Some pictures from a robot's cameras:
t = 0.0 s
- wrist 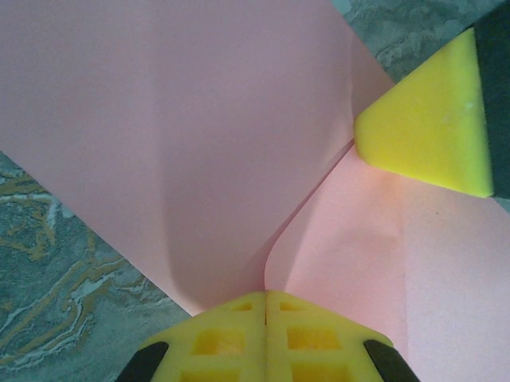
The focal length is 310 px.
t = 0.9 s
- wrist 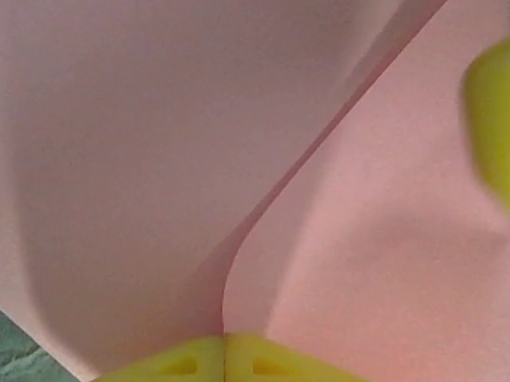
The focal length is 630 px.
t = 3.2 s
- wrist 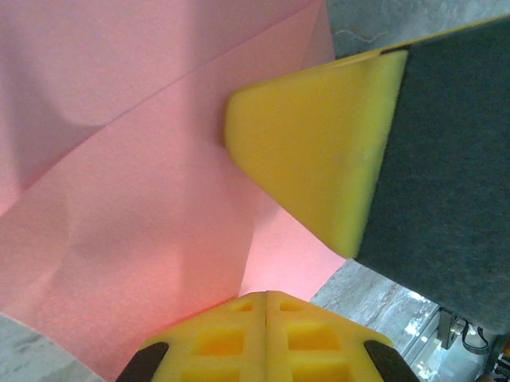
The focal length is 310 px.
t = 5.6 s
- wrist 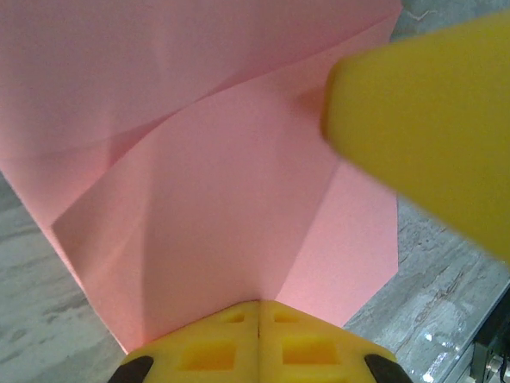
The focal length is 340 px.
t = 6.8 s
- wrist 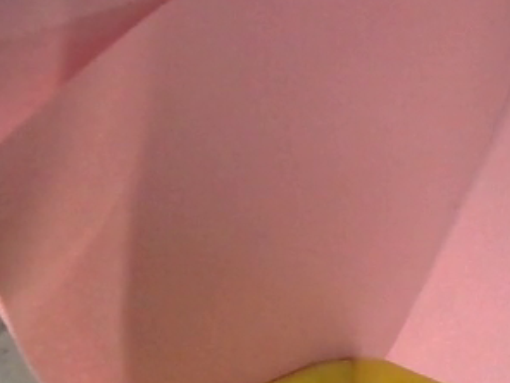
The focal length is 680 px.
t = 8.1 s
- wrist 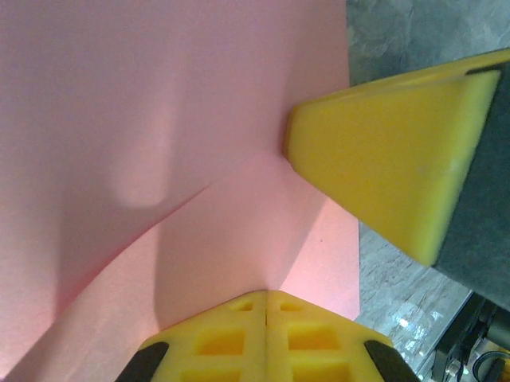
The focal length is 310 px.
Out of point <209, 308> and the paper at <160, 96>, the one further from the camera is point <209, 308>.
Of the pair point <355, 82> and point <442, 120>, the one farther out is point <355, 82>.
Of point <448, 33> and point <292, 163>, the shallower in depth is point <292, 163>.
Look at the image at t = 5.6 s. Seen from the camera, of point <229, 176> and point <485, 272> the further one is point <485, 272>.
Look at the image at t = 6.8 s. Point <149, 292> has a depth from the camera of 7.2 cm.
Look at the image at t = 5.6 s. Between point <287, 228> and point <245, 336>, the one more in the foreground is point <245, 336>.
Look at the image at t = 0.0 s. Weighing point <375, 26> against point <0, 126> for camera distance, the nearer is point <0, 126>.
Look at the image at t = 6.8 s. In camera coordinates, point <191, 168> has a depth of 6.9 cm.
